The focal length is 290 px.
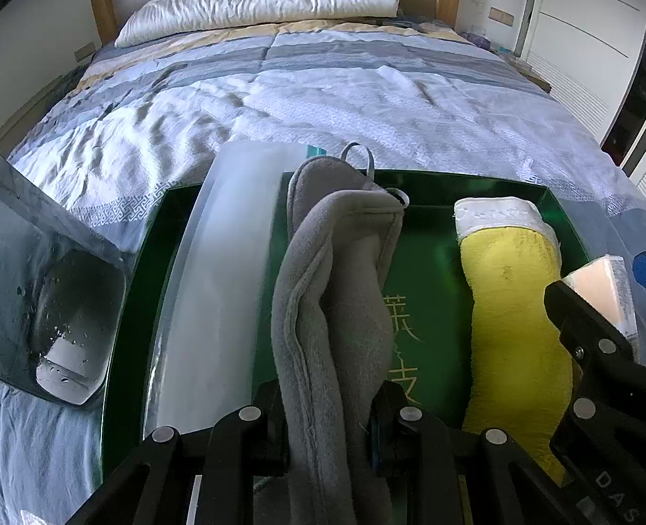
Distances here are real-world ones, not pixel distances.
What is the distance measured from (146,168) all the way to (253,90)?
19.7 centimetres

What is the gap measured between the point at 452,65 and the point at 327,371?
66.4 centimetres

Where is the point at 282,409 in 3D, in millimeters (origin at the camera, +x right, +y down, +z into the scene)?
(-13, 44, 79)

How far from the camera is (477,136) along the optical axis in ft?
0.902

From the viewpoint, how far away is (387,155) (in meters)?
0.245

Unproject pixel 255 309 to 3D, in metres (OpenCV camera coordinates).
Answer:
(-0.030, 0.020, 0.125)

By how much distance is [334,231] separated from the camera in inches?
4.32

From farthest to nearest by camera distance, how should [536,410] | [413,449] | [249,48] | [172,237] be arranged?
[249,48] > [172,237] > [536,410] > [413,449]

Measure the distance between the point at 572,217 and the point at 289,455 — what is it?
30.0 cm

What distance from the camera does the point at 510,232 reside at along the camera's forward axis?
144 millimetres

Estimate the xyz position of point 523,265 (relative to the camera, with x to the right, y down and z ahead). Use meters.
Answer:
(0.109, -0.001, 0.130)

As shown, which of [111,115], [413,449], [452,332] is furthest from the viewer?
[111,115]

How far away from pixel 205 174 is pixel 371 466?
252 mm

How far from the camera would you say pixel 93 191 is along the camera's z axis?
0.801ft

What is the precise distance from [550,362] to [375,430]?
9.3cm

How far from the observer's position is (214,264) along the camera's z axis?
13.7cm

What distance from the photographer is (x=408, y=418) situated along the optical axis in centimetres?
7.2

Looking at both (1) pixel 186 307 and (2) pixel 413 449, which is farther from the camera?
(1) pixel 186 307

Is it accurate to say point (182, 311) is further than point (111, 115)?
No

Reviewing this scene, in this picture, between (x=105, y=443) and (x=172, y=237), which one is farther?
(x=172, y=237)

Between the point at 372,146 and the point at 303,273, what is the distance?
0.662ft

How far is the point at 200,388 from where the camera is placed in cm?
10.4

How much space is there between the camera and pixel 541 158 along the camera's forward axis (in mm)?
257
